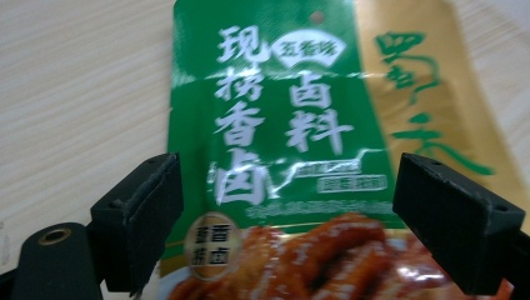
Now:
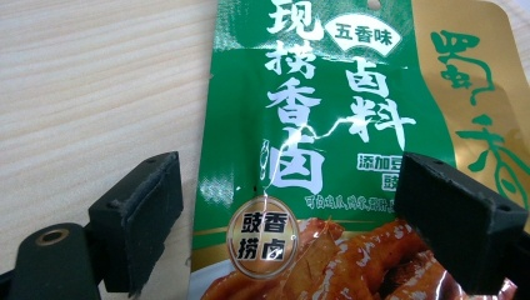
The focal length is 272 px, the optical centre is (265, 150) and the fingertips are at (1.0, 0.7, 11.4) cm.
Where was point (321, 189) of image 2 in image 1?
[262, 199]
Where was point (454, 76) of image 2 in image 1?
[398, 77]
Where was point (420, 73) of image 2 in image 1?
[362, 78]
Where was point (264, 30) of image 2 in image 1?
[214, 60]
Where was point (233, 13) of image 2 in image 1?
[186, 49]
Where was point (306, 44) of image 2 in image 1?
[254, 66]
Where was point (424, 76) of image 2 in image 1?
[365, 81]
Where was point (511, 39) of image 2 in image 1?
[457, 30]
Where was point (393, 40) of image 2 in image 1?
[337, 49]
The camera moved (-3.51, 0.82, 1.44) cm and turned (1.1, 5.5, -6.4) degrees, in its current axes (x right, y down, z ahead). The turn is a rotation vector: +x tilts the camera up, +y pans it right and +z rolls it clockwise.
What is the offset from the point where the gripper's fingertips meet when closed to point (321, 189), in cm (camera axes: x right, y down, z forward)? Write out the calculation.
Match in image 1: (262, 199)
Lens distortion: small
With the camera's turn undone = (262, 199) rotated by (-1.1, -5.5, 6.4) degrees = (230, 203)
Shift in x = 230 − 321 = -91 px
Pixels from centre = 230 − 265 = -35 px
Depth = (focal length × move right − pixels from centre × move ahead) / shift = (272 × (-3.51) − (-35) × 1.44) / (-91) = (-954.72 − (-50.4)) / (-91) = -904.32 / (-91) = 9.9 cm
Right of the camera = (x − centre x) × depth / focal length = (321 − 265) × 9.9 / 272 = 2.0 cm
Down from the camera = (y − centre y) × depth / focal length = (189 − 150) × 9.9 / 272 = 1.4 cm
Offset = (right, down, depth) − fingertips = (2.0, 1.4, 9.9) − (1.0, 0.7, 11.4) = (1.0, 0.7, -1.5) cm
Between the fingers? yes
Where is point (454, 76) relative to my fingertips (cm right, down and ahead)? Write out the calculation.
Match in image 1: (398, 77)
Lens distortion: small
With the camera's turn undone = (398, 77) rotated by (-1.1, -5.5, 6.4) degrees = (373, 99)
Shift in x = 373 − 454 = -81 px
Pixels from centre = 373 − 265 = 108 px
Depth = (focal length × move right − pixels from centre × move ahead) / shift = (272 × (-3.51) − 108 × 1.44) / (-81) = (-954.72 − 155.52) / (-81) = -1110.24 / (-81) = 13.7 cm
Right of the camera = (x − centre x) × depth / focal length = (454 − 265) × 13.7 / 272 = 9.5 cm
Down from the camera = (y − centre y) × depth / focal length = (76 − 150) × 13.7 / 272 = -3.7 cm
Offset = (right, down, depth) − fingertips = (9.5, -3.7, 13.7) − (1.0, 0.7, 11.4) = (8.5, -4.4, 2.3) cm
Between the fingers? no
